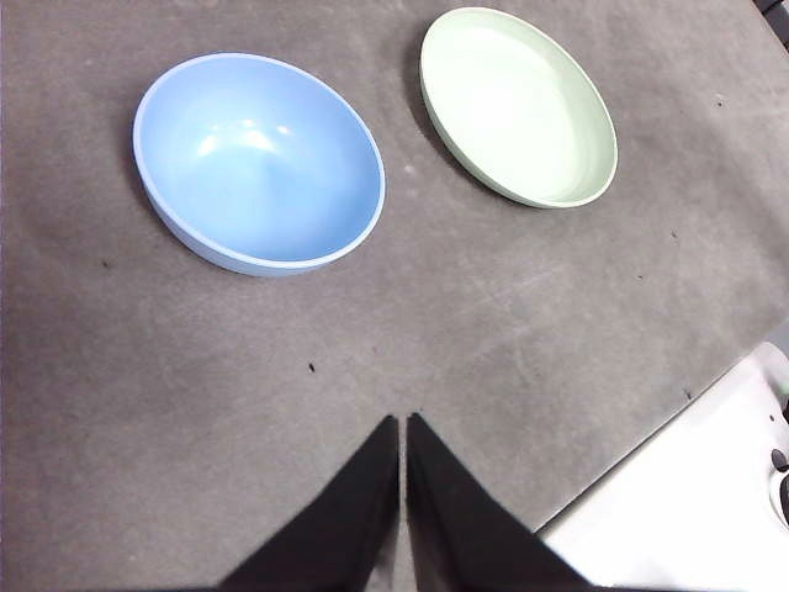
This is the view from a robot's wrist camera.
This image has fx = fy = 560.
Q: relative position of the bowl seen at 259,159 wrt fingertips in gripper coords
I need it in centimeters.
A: Should be 9.3 cm to the left, 2.8 cm up and 25.9 cm forward.
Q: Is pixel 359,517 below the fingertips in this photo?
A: Yes.
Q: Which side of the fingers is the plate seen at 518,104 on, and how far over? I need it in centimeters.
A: Around 10.2 cm to the right.
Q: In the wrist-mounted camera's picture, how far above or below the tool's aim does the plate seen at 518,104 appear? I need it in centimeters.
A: Shift 5.6 cm up to line up.
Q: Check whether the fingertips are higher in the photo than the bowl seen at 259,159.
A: No.
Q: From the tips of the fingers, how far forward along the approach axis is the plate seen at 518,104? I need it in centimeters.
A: The plate seen at 518,104: 43.1 cm.
